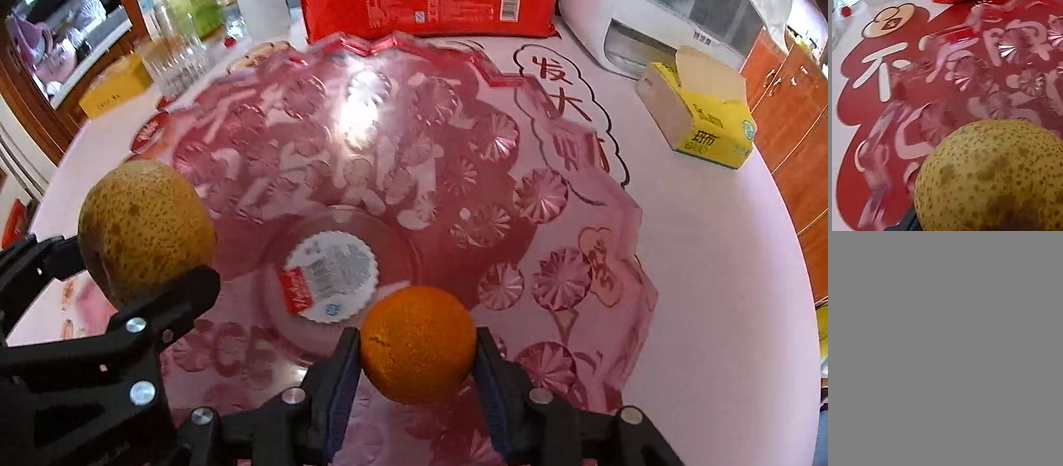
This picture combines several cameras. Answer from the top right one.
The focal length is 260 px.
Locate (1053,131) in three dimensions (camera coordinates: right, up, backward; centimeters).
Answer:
(8.0, -1.2, -18.8)

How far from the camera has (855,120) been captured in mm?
241

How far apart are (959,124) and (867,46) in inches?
7.68

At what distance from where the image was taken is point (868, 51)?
29.8cm

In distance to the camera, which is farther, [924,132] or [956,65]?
[956,65]

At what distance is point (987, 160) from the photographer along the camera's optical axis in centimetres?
7.6

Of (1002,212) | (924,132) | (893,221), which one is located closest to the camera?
(1002,212)

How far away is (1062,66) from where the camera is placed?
0.641 ft

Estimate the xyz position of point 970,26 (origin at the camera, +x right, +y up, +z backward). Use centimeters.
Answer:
(1.4, 6.3, -17.8)

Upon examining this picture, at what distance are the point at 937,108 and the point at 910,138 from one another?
2.9 centimetres

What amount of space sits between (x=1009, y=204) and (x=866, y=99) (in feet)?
0.70

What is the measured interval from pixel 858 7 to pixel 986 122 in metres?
0.36

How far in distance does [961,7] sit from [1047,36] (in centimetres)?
15.2

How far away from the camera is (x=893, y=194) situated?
0.404 ft

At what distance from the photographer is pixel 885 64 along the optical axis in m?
0.28

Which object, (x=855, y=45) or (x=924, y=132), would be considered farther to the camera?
(x=855, y=45)

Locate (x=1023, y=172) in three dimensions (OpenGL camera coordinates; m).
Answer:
(0.022, -0.016, -0.072)

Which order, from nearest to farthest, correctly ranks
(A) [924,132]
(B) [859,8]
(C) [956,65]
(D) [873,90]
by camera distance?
(A) [924,132]
(C) [956,65]
(D) [873,90]
(B) [859,8]

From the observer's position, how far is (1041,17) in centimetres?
18.6

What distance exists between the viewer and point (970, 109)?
0.581ft

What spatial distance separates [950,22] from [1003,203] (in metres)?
0.26

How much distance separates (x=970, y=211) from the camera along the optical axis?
2.75 inches

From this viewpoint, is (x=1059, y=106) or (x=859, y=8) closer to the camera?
(x=1059, y=106)
